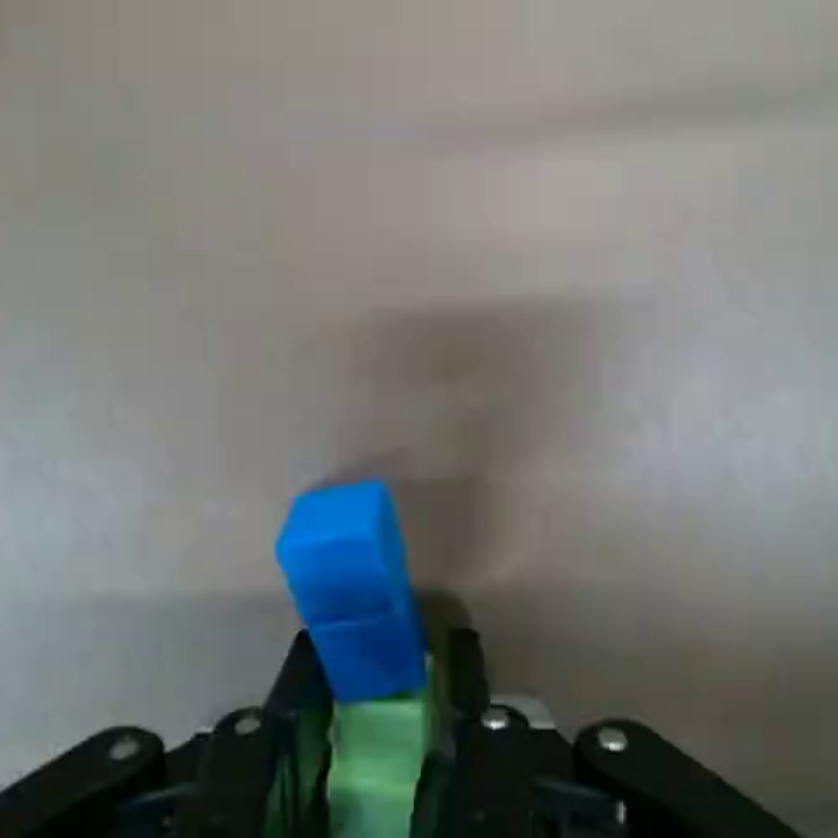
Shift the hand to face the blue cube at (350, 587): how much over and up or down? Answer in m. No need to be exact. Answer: I'd say 0.01m left and 0.03m up.
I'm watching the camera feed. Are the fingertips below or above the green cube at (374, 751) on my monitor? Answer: In the shot, the fingertips are above the green cube at (374, 751).
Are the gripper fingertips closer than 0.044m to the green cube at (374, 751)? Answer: yes
